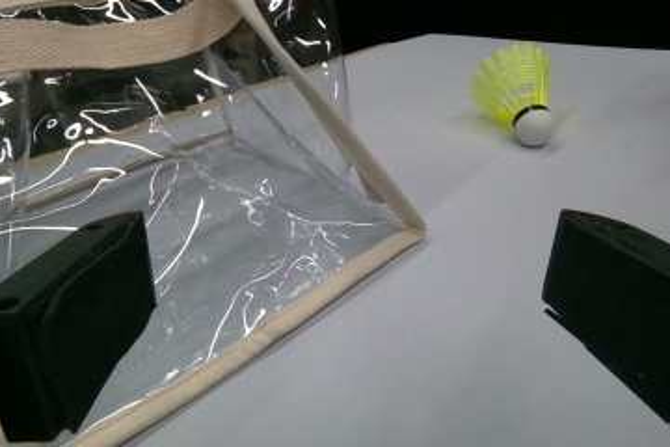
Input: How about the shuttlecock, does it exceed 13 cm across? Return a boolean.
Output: false
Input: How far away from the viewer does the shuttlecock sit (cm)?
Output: 31.6 cm
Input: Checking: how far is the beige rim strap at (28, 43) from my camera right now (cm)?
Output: 17.3 cm
